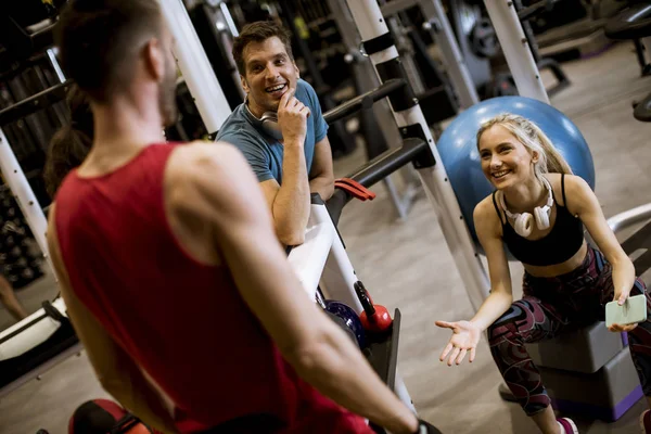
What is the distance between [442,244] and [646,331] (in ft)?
7.56

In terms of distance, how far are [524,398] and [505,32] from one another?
2.14 m

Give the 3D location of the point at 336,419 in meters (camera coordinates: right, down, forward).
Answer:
(0.02, 0.32, 1.08)

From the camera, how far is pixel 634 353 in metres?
2.02

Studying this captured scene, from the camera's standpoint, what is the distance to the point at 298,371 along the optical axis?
0.97 m

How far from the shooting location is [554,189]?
6.91 feet

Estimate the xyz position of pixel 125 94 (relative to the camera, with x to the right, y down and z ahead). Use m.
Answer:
(-0.27, -0.17, 0.93)

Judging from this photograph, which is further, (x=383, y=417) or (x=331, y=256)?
(x=331, y=256)

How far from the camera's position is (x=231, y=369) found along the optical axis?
1003 millimetres

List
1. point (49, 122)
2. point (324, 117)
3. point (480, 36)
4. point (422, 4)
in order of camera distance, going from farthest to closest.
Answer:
point (49, 122)
point (480, 36)
point (422, 4)
point (324, 117)

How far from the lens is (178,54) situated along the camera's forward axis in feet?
7.93

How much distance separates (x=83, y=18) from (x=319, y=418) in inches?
26.7

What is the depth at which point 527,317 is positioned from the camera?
2.11 meters

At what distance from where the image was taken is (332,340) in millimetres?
959

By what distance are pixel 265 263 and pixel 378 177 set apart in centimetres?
152

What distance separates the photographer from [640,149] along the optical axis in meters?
4.36

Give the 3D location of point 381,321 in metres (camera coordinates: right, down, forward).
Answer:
(0.14, 0.26, 1.73)

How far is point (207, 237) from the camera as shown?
895mm

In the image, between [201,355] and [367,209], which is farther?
[367,209]

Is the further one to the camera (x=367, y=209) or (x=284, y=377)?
(x=367, y=209)

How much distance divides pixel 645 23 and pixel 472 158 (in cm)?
75

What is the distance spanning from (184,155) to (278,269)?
194 mm

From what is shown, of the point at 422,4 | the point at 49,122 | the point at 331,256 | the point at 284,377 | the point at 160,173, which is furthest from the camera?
the point at 49,122
